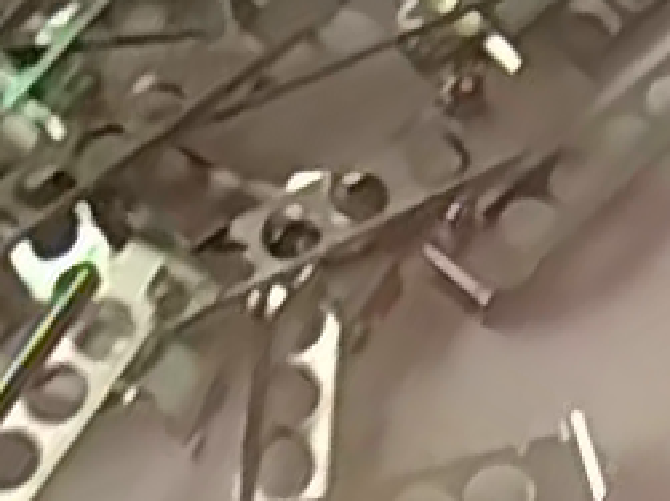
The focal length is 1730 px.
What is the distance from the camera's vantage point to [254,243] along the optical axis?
36.8cm

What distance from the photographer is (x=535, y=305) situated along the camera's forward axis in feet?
1.20

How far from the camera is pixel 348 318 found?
0.36 meters

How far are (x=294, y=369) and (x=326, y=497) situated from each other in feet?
0.10

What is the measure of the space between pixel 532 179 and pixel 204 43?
0.257ft

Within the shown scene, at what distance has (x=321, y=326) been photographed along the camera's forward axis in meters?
0.36

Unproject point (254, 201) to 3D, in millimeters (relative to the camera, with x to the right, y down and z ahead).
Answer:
(-17, -10, 378)

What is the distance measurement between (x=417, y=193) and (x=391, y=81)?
1.28 inches

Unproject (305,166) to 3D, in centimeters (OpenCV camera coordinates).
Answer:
(-0.6, -1.8, 38.5)

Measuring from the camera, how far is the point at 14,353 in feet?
1.17

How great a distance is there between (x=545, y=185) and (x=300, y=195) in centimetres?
5.2

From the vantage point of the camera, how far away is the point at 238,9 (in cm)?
38.9

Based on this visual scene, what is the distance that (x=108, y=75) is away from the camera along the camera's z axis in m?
0.39

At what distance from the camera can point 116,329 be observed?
1.146 ft

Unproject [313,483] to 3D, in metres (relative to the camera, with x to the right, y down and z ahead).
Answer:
(-0.004, 0.047, 0.347)

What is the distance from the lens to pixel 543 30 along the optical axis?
39.0cm

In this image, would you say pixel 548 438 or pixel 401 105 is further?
pixel 401 105

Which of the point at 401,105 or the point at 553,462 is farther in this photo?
the point at 401,105
